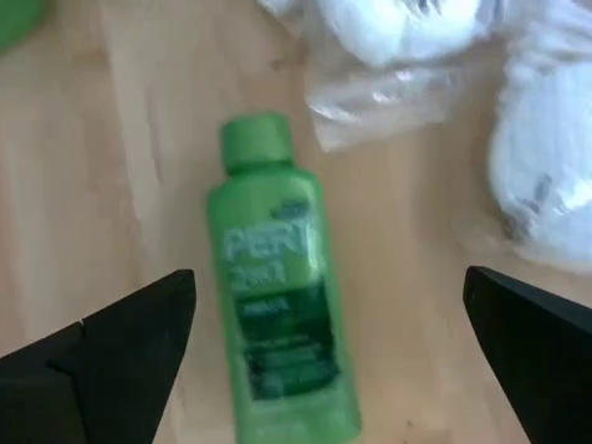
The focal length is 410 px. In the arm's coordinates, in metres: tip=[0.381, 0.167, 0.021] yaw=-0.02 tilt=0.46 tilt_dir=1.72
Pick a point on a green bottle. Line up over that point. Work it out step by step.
Green bottle: at (291, 371)
Spot straight below the gripper: (340, 288)
Error right in the picture: about -0.014 m
Error up in the picture: about -0.021 m
Picture right, in the arm's axes = (cos(yaw), sin(yaw)) = (cos(-0.02), sin(-0.02)) = (1.000, -0.020)
Picture up, in the arm's axes = (-sin(yaw), cos(yaw)) = (0.020, 1.000)
Move = error right * picture right + error up * picture up = -0.014 * (1.000, -0.020) + (-0.021) * (0.020, 1.000) = (-0.014, -0.021) m
New position = tip + move = (0.381, 0.167) + (-0.014, -0.021) = (0.367, 0.146) m
Distance to move = sqrt((-0.014)^2 + (-0.021)^2) = 0.025 m
Lined up before the move (within 0.02 m)? 0.025 >= 0.02, so no
